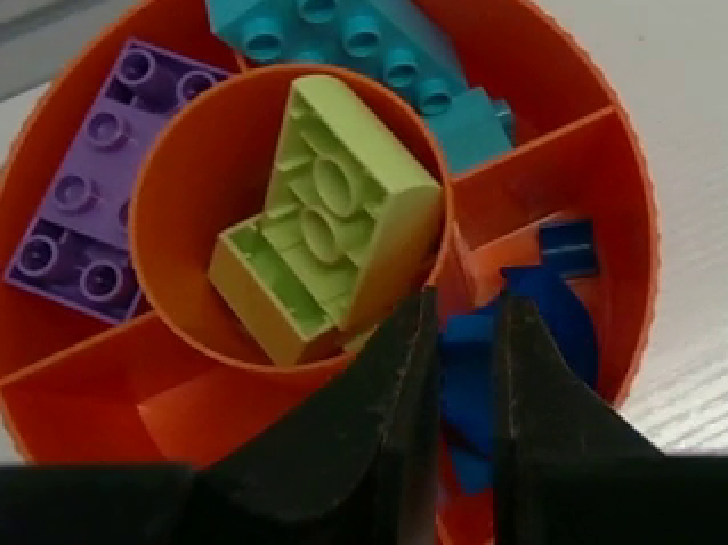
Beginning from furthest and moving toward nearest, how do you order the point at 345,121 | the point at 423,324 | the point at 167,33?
1. the point at 167,33
2. the point at 345,121
3. the point at 423,324

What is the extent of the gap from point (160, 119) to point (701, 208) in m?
0.169

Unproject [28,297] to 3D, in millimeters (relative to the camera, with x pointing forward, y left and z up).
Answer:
(217, 75, -5)

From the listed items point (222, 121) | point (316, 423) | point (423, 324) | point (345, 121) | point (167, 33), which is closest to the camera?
point (316, 423)

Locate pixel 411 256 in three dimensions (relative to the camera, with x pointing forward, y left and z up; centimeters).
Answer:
(18.3, -1.0, 0.3)

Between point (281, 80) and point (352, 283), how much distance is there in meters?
0.045

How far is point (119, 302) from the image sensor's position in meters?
0.207

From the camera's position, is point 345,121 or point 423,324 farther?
point 345,121

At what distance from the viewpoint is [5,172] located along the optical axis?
21.3 centimetres

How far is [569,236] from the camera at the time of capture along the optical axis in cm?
24.8

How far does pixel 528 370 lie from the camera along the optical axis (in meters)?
0.106

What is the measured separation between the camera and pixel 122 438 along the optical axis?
0.798 ft

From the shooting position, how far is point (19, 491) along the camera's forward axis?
1.47 inches

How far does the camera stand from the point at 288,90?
0.188m

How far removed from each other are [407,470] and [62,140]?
0.468ft

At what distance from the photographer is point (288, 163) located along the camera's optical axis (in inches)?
7.43

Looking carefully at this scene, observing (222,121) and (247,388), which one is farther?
(247,388)

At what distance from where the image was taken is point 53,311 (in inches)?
8.69

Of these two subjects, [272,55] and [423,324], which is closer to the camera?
[423,324]

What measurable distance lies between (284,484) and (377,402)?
2.6 cm

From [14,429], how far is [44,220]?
4.6 cm

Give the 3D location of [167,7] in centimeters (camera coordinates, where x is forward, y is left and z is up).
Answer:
(22.0, 4.6, 6.4)

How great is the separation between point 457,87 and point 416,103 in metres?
0.012
